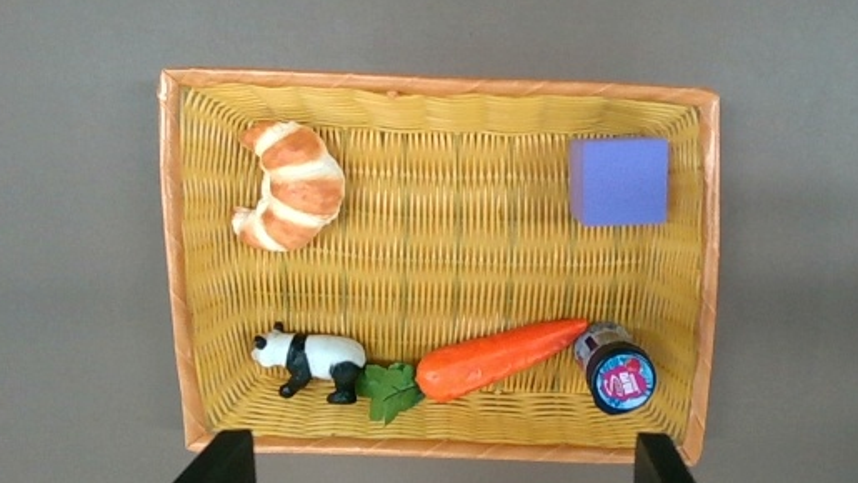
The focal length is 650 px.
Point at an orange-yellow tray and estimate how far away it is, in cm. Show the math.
Location: (705, 270)
Edge pixels: (167, 258), (718, 275)
Span in pixels = √((718 − 167)² + (275 − 258)²) = 551 px
Real span ≈ 39.9 cm
Depth = focal length × real span ÷ span in pixels = 650 × 39.9 ÷ 551 = 47.1 cm
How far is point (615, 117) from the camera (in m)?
0.485
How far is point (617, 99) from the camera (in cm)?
45.9
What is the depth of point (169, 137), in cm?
45.5
